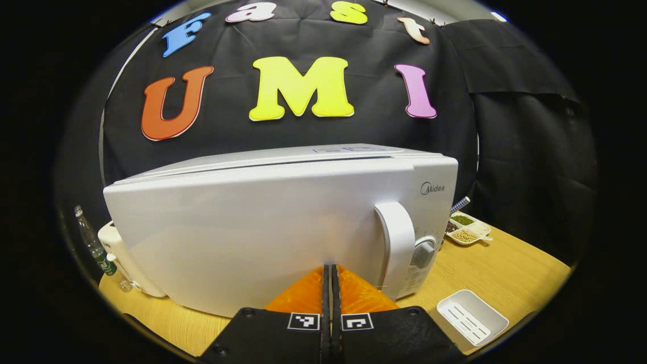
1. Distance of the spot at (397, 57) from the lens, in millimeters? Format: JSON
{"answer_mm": 561}
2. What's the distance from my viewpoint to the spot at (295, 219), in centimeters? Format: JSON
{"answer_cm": 12}
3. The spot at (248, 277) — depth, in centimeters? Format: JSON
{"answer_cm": 13}
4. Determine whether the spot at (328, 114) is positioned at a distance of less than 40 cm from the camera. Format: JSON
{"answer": false}
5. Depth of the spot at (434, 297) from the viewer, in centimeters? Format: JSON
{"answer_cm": 19}
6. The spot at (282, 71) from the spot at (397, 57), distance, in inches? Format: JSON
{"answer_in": 20}
